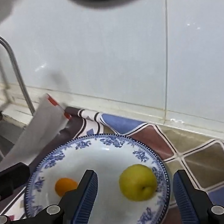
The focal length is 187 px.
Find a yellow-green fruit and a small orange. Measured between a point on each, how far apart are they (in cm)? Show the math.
Yellow-green fruit: at (138, 182), depth ≈ 22.2 cm
Small orange: at (65, 185), depth ≈ 24.0 cm
Difference across the image ≈ 10.3 cm
Depth difference = 24.0 − 22.2 = 1.8 cm
Distance = √(difference across the image² + depth difference²) = √(10.3² + 1.8²) = 10.5 cm
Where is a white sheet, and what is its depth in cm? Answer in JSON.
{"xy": [35, 133], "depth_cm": 31.4}
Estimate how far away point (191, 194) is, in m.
0.083
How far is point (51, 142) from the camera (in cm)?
34.4
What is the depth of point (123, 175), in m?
0.234
